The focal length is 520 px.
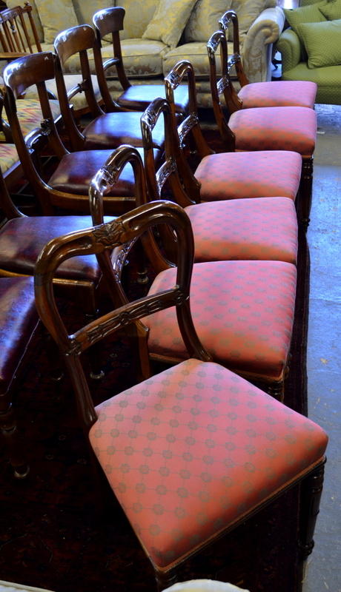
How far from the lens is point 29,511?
4.24 ft

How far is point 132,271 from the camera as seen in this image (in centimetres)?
211

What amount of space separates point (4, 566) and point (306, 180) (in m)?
1.71

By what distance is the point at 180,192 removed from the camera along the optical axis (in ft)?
5.30

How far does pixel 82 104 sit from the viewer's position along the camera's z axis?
10.2 ft

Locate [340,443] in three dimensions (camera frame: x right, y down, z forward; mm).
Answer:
(457, 397, 1385)

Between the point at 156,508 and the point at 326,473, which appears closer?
the point at 156,508

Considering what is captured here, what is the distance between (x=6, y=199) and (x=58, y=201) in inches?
9.3

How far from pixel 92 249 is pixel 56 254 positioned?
0.07m

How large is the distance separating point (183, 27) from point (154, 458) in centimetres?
321

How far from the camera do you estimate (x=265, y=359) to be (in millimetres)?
1124

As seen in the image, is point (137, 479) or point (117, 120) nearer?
point (137, 479)

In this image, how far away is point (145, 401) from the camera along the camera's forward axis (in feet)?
3.32

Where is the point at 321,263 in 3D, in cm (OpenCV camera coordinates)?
(60, -13, 207)

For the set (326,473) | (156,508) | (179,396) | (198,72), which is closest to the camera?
(156,508)

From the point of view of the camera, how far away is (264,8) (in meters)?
3.30

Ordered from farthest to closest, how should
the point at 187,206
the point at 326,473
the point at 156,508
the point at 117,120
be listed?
1. the point at 117,120
2. the point at 187,206
3. the point at 326,473
4. the point at 156,508

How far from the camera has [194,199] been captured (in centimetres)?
182

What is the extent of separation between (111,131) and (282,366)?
1.44 m

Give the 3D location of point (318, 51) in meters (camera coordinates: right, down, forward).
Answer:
(0.89, -1.47, 3.10)

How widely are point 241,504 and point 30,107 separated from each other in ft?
7.41

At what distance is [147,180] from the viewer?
4.38 feet

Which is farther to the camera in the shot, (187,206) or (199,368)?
(187,206)
